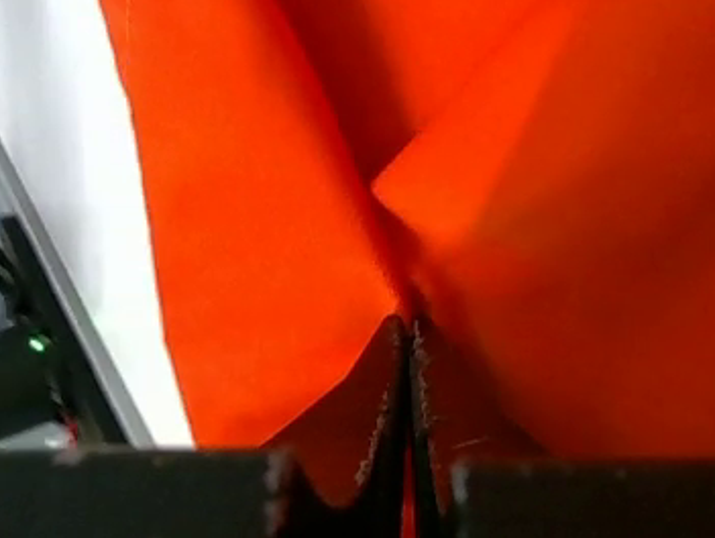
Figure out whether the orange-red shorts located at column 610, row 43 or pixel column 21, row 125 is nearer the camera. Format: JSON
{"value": "orange-red shorts located at column 610, row 43"}
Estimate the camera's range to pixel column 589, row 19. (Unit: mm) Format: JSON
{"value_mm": 127}
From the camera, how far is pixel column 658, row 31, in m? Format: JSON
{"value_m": 0.119}
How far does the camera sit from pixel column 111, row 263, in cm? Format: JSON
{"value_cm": 40.4}
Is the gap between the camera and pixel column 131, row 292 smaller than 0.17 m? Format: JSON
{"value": false}
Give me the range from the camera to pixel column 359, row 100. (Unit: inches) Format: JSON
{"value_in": 7.3}
